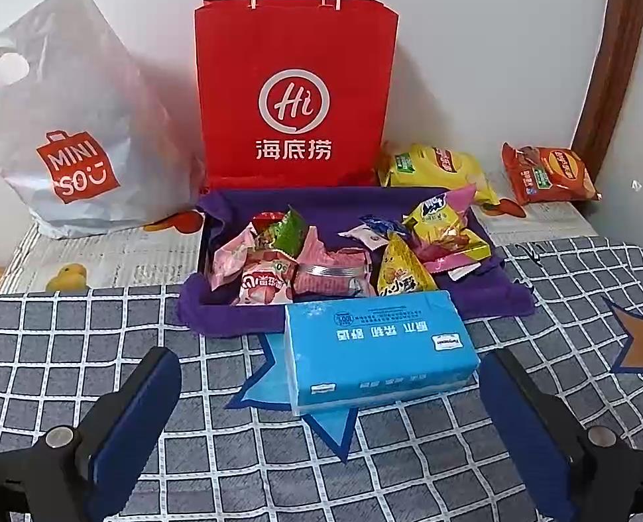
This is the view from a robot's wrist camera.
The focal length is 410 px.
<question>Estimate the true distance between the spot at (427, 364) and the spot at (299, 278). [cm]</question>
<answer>Approx. 16.1 centimetres.</answer>
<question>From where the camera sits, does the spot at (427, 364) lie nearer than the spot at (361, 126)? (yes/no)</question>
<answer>Yes.</answer>
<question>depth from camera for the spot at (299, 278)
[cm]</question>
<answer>Approx. 41.3 centimetres.</answer>
